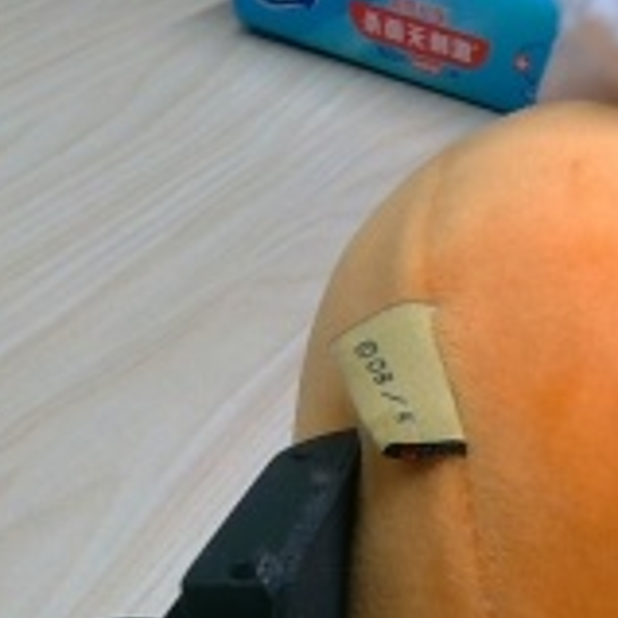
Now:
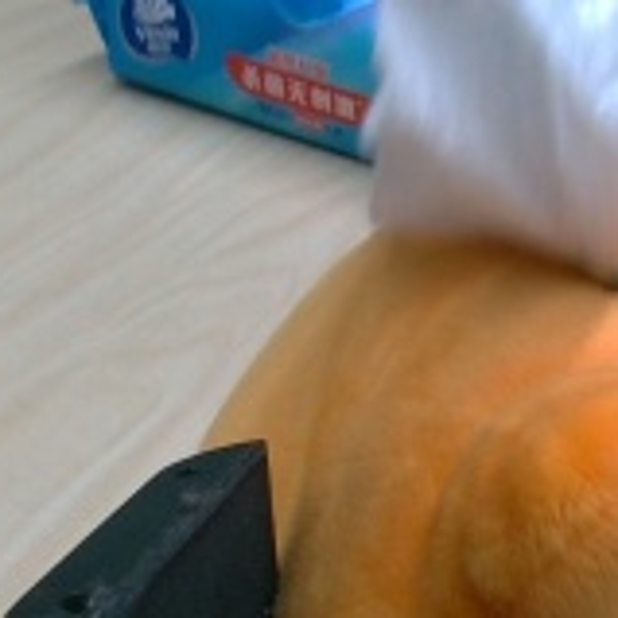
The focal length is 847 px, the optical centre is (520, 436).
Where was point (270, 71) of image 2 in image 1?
[391, 17]
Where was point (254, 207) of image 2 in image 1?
[378, 147]
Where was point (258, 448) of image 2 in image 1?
on the gripper
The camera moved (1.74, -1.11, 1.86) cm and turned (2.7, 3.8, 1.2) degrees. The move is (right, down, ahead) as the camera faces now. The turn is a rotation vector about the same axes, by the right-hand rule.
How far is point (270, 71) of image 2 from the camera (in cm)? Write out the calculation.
In image 1: (391, 17)
Lens distortion: small
With the camera's turn undone = (391, 17) rotated by (-2.7, -3.8, -1.2) degrees = (328, 64)
Shift in x = 328 - 270 = 58 px
Pixels from centre = 328 - 520 = -192 px
Depth = (focal length × move right - pixels from centre × move ahead) / shift = (847 × 1.74 - (-192) × 1.86) / 58 = (1473.78 - (-357.12)) / 58 = 1830.9 / 58 = 31.6 cm
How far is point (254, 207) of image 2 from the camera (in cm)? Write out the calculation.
In image 1: (378, 147)
Lens distortion: small
With the camera's turn undone = (378, 147) rotated by (-2.7, -3.8, -1.2) degrees = (316, 191)
Shift in x = 316 - 254 = 62 px
Pixels from centre = 316 - 520 = -204 px
Depth = (focal length × move right - pixels from centre × move ahead) / shift = (847 × 1.74 - (-204) × 1.86) / 62 = (1473.78 - (-379.44)) / 62 = 1853.22 / 62 = 29.9 cm
